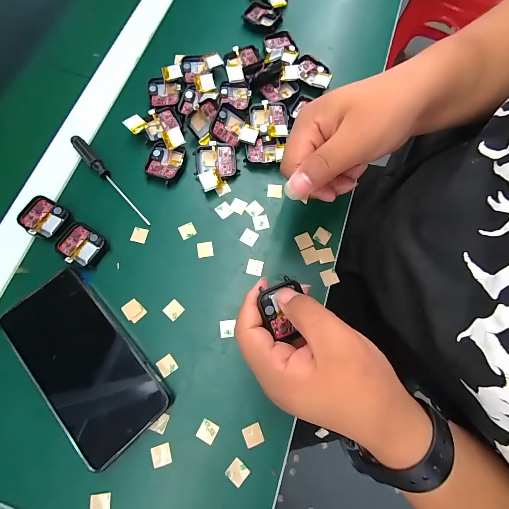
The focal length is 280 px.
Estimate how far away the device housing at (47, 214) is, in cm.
28.4
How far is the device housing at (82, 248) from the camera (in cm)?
27.8
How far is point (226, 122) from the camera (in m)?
0.307
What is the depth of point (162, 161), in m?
0.300
